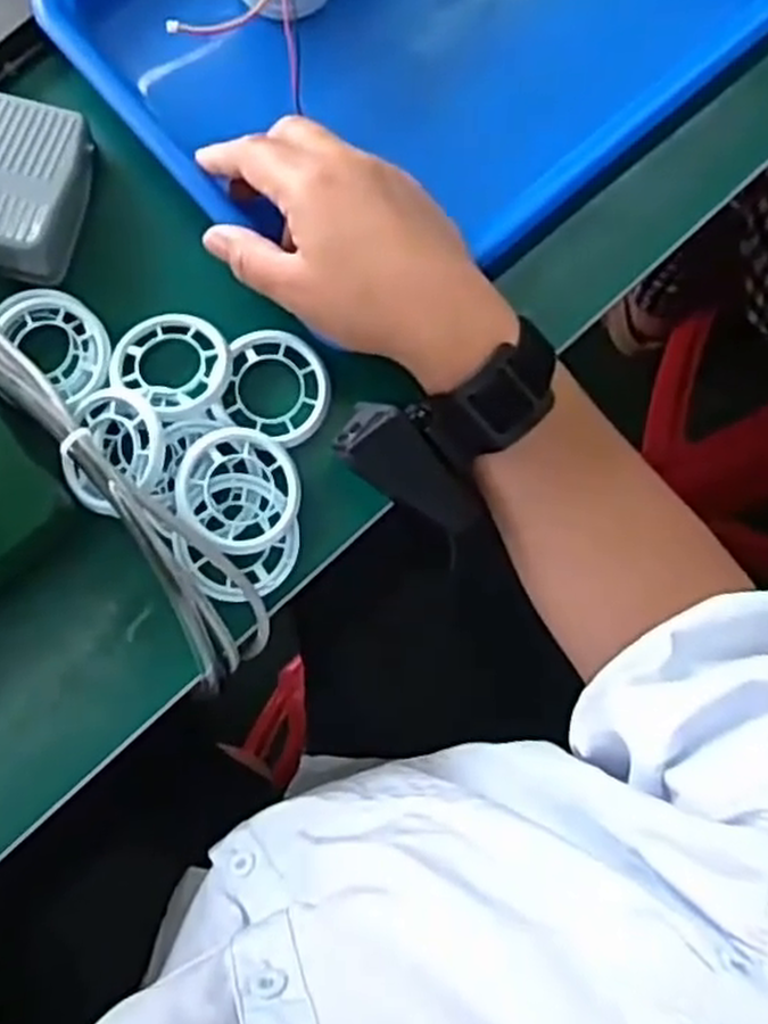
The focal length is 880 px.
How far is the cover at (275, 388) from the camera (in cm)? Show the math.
Opposite edges: (283, 331), (283, 447)
True size ≈ 5.4 cm
Apparent size = 447 - 331 = 116 px
Depth = focal length · true size / apparent size = 880 · 5.4 / 116 = 41.0 cm
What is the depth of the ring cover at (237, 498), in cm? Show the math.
Opposite edges: (237, 426), (237, 555)
True size ≈ 5.8 cm
Apparent size = 555 - 426 = 129 px
Depth = focal length · true size / apparent size = 880 · 5.8 / 129 = 39.6 cm
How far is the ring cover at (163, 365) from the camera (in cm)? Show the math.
Opposite edges: (109, 369), (230, 369)
True size ≈ 5.5 cm
Apparent size = 230 - 109 = 121 px
Depth = focal length · true size / apparent size = 880 · 5.5 / 121 = 40.0 cm
